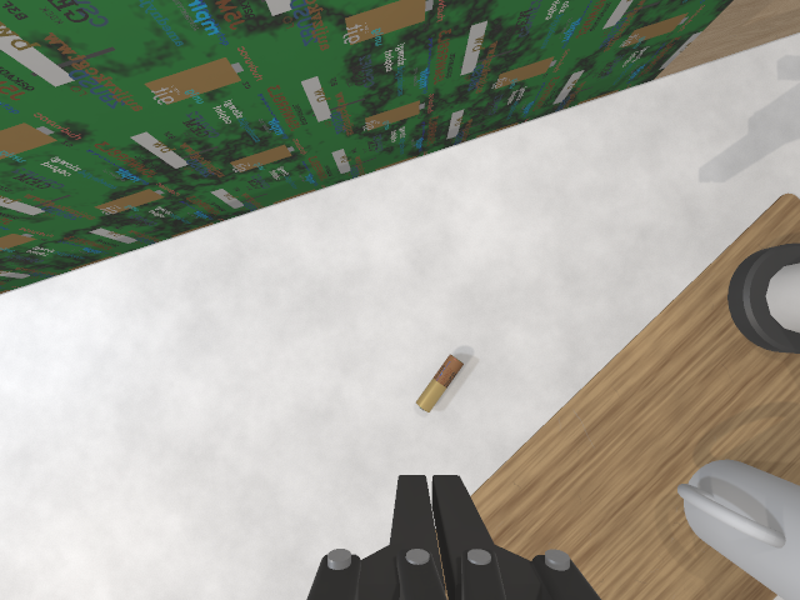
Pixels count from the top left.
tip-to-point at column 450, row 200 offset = right 3.7 centimeters, up 15.2 centimeters, forward 24.4 centimeters
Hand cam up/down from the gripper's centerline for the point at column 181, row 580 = down
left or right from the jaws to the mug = right
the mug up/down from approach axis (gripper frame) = down 7.7 centimeters
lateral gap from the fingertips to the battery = right 2.5 centimeters
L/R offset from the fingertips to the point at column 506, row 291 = right 8.4 centimeters
